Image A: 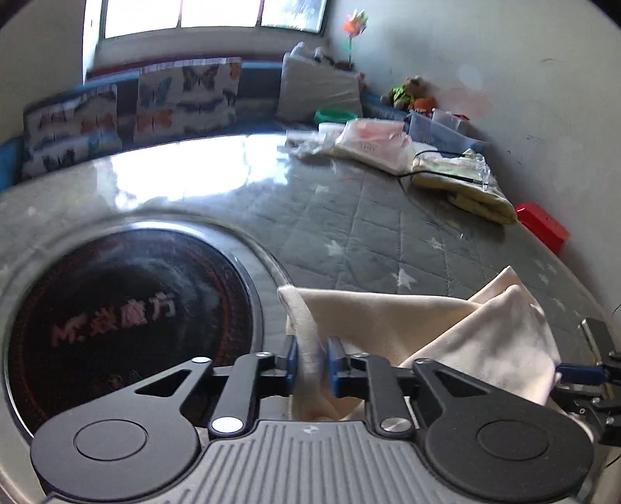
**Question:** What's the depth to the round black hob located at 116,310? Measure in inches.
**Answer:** About 7.5in from the camera.

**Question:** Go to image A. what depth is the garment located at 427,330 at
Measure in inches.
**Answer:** I'd say 7.2in.

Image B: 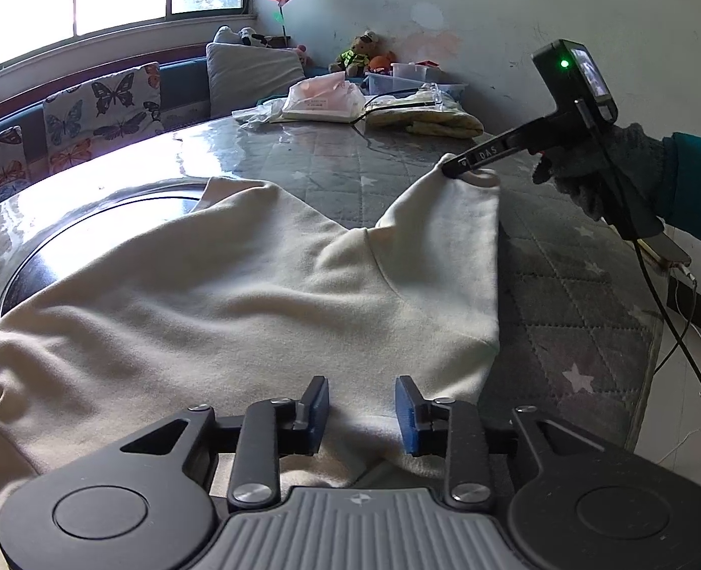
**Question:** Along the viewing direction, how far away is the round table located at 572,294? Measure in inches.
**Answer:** 9.9in, roughly.

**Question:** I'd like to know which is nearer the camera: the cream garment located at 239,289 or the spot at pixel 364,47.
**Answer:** The cream garment located at 239,289 is closest.

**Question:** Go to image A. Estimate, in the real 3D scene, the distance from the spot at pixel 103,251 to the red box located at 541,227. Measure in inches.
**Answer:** Around 56.1in, point to point.

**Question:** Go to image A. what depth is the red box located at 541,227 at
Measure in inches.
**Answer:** It's about 37.8in away.

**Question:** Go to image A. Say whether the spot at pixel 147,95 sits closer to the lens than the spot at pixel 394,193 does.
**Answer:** No.

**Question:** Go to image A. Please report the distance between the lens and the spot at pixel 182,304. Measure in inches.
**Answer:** Depth: 8.2in.

